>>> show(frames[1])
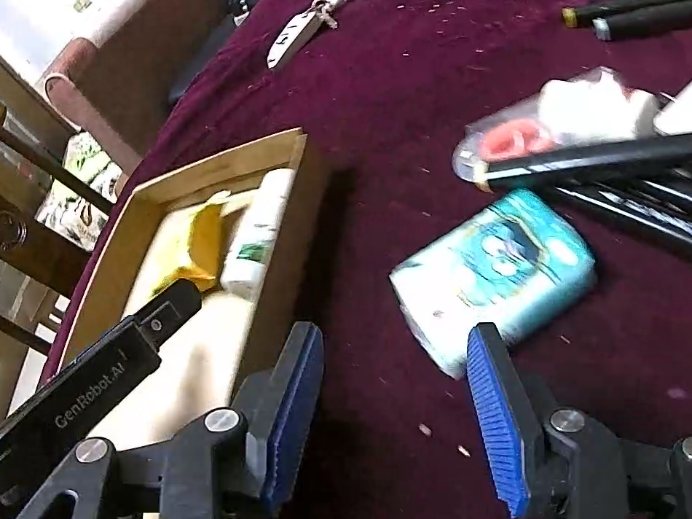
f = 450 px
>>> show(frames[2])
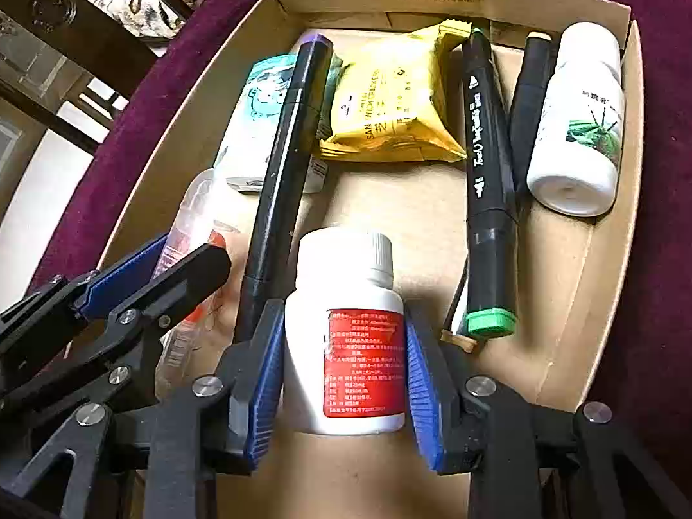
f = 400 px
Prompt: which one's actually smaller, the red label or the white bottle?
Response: The red label

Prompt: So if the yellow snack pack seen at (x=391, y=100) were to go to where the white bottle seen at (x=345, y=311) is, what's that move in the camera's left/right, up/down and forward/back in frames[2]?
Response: Left by 1.8 cm; down by 6.8 cm; back by 5.4 cm

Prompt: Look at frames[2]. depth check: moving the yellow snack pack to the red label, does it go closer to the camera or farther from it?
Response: Closer

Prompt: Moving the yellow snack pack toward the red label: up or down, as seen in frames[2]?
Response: Down

